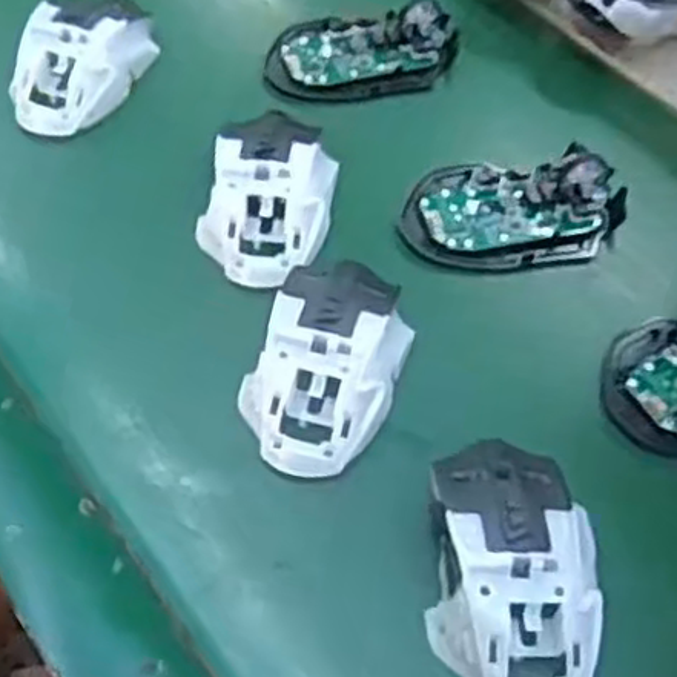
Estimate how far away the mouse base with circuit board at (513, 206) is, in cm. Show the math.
Edge pixels: (398, 236), (628, 190)
Actual size ≈ 12.3 cm
Size in pixels = √((628 − 398)² + (236 − 190)²) = 235 px
Focal length ≈ 1000 px
Distance from the camera = focal length × actual size / size in pixels = 1000 × 12.3 / 235 = 52.3 cm
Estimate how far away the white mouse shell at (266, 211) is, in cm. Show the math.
Edge pixels: (267, 111), (266, 289)
Actual size ≈ 9.3 cm
Size in pixels = √((267 − 266)² + (289 − 111)²) = 178 px
Distance from the camera = focal length × actual size / size in pixels = 1000 × 9.3 / 178 = 52.2 cm
